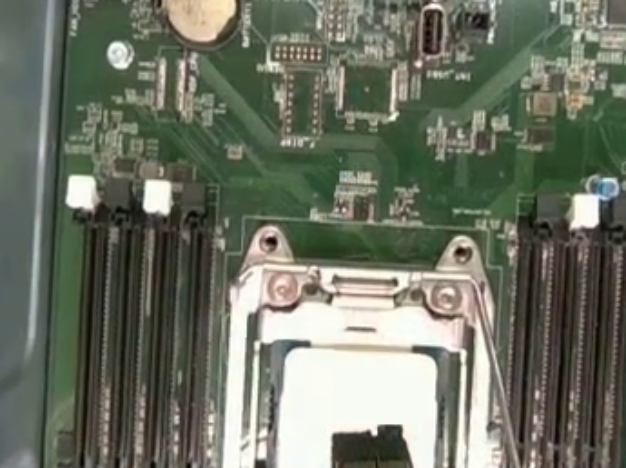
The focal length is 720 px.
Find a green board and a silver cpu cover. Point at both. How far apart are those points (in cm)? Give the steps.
Green board: at (316, 126), depth ≈ 20.9 cm
Silver cpu cover: at (340, 345), depth ≈ 20.2 cm
Offset in the image plane ≈ 6.2 cm
Depth offset = 20.9 - 20.2 = 0.7 cm
Total distance = √(offset in the image plane² + depth offset²) = √(6.2² + 0.7²) = 6.2 cm
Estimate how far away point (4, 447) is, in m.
0.19
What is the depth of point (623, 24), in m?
0.21
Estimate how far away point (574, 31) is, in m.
0.21
